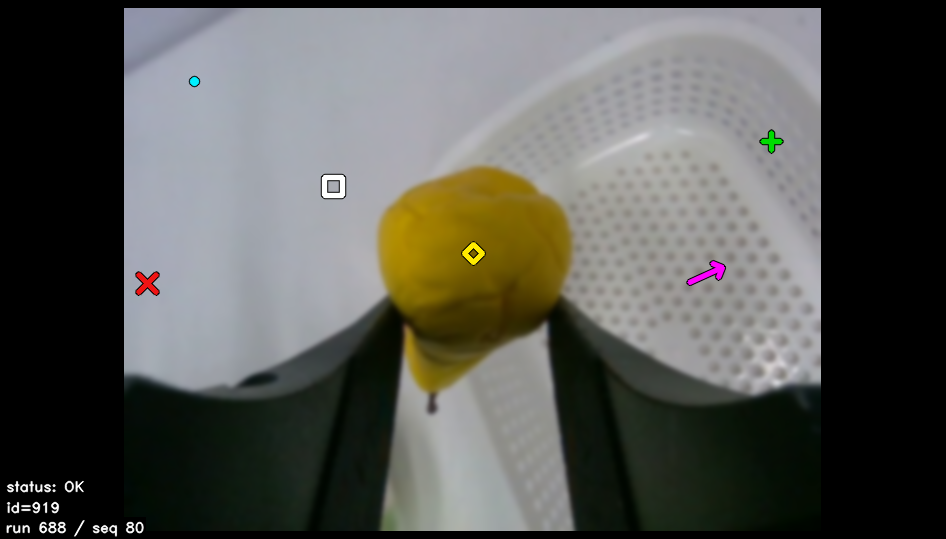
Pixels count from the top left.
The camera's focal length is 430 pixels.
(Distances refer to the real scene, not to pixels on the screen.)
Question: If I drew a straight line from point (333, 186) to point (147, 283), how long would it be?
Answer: Measured point to point, point (333, 186) and point (147, 283) are 0.326m apart.

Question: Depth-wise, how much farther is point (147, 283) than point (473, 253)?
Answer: From the viewpoint, point (147, 283) is farther than point (473, 253) by approximately 0.446m.

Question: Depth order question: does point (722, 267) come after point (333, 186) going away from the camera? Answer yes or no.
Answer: No.

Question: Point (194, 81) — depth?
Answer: Along the camera's viewing axis, point (194, 81) is 0.581m out.

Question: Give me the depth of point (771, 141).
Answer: Along the camera's viewing axis, point (771, 141) is 0.276m out.

